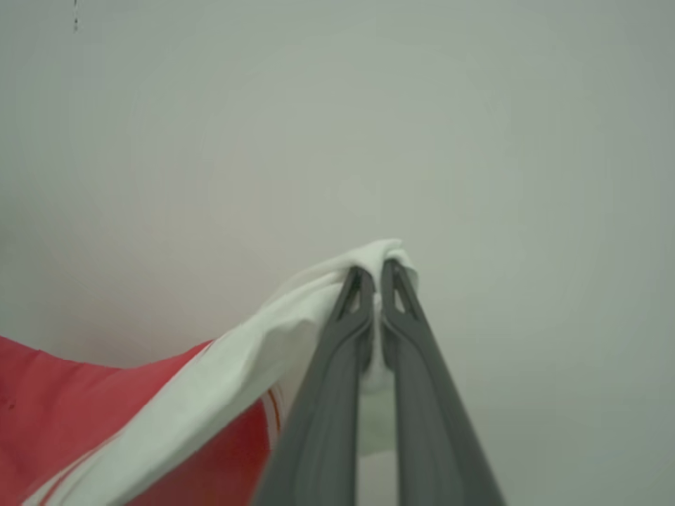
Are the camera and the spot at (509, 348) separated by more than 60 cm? no
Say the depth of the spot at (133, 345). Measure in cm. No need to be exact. 34
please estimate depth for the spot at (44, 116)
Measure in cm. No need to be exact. 32
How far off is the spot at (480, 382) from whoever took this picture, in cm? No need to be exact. 28
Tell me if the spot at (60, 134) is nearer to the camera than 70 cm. yes
